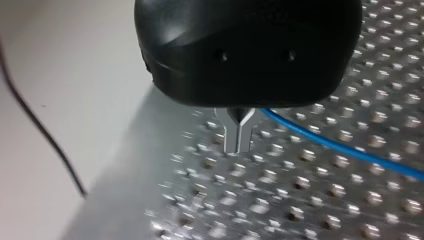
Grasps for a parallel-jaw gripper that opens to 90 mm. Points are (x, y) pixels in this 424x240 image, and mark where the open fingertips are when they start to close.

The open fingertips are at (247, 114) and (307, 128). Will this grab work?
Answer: Yes

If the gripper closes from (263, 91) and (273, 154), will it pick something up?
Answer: Yes

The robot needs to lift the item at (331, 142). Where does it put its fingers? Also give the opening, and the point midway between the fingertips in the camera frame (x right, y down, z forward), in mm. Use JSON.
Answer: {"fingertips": [[240, 119], [316, 123]], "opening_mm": 52, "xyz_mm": [43, -6, 210]}

